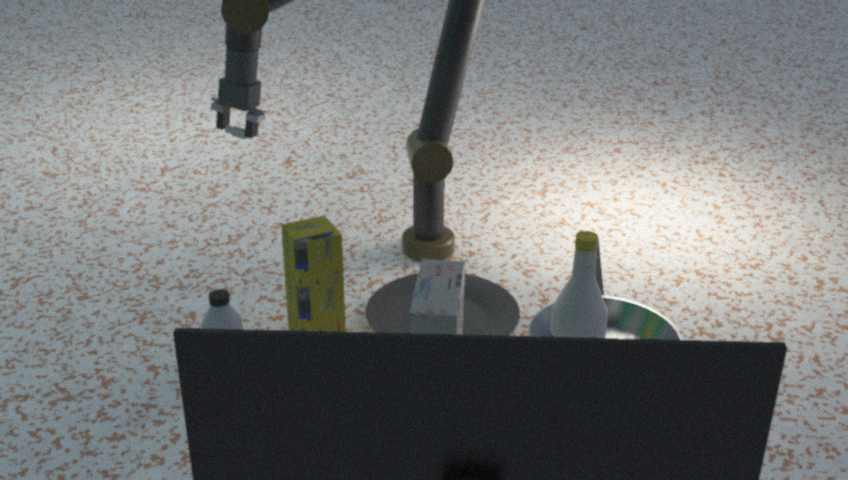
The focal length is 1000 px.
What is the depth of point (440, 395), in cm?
89.0
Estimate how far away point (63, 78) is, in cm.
275.0
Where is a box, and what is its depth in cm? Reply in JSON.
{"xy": [314, 275], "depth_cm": 153.4}
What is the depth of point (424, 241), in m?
1.856
